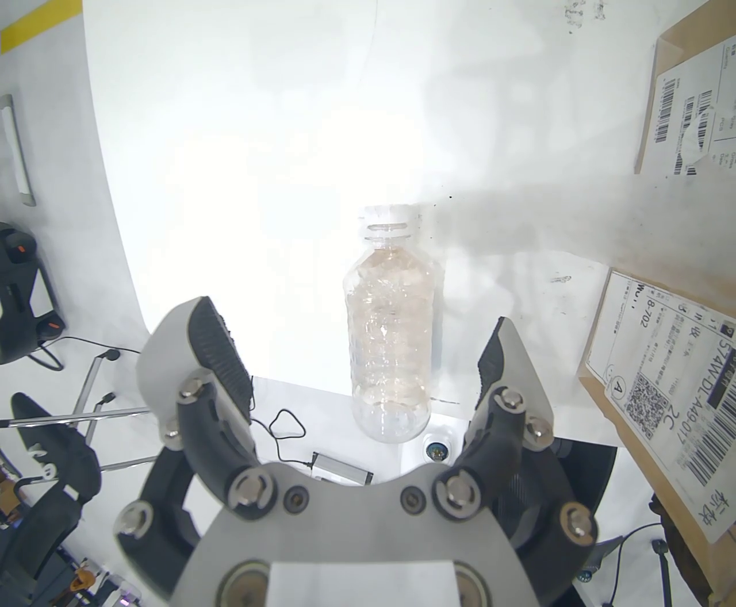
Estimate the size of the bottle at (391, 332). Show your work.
Actual size ≈ 18.9 cm
Opposite edges: (383, 205), (399, 442)
Size in pixels = √((399 − 383)² + (442 − 205)²) = 238 px
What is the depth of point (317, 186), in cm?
22.0
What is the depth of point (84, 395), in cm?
115.2
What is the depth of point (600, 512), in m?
0.586
